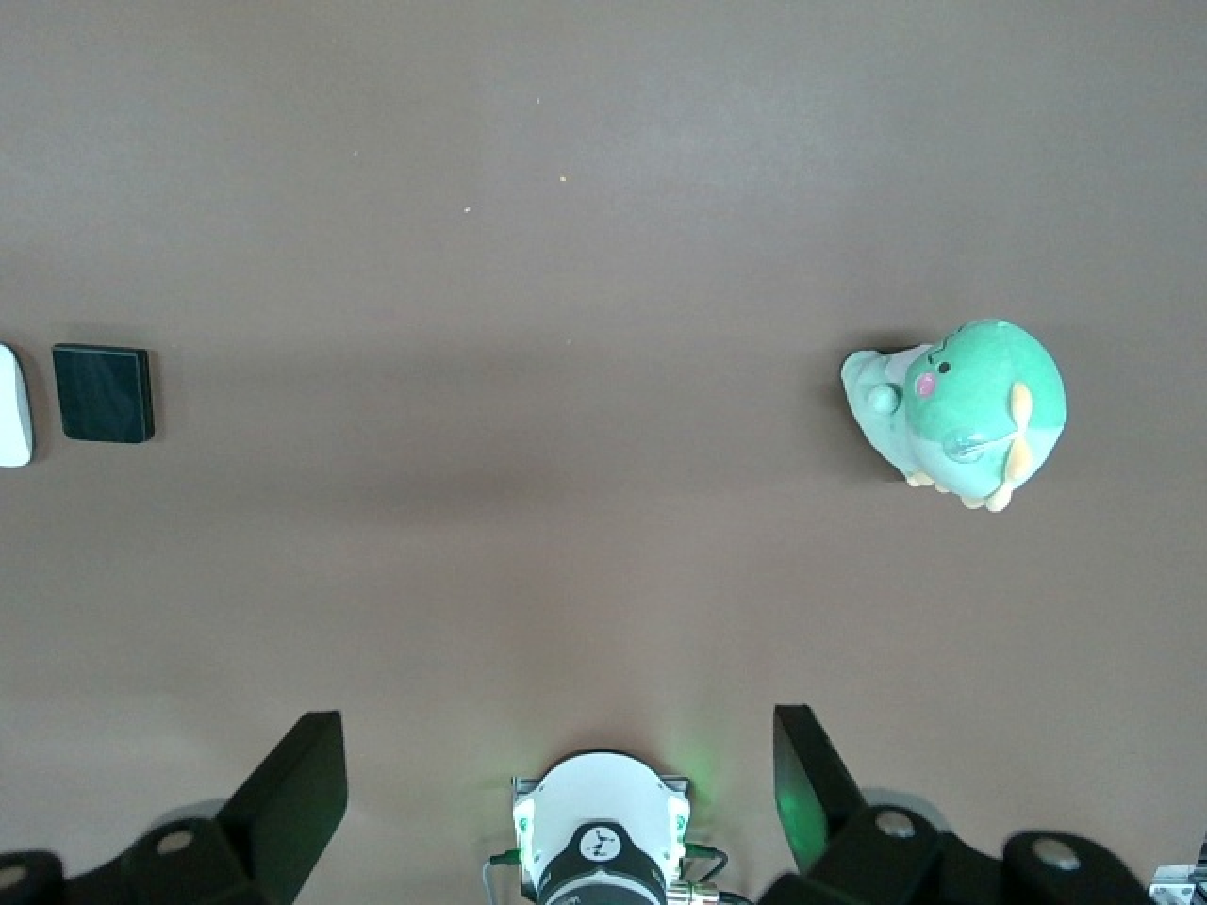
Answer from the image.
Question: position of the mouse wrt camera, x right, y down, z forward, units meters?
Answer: (-0.523, -0.045, 0.635)

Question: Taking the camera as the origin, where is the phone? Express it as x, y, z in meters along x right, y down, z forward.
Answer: (-0.440, -0.054, 0.629)

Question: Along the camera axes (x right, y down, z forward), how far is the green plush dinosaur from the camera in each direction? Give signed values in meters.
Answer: (0.238, -0.030, 0.484)

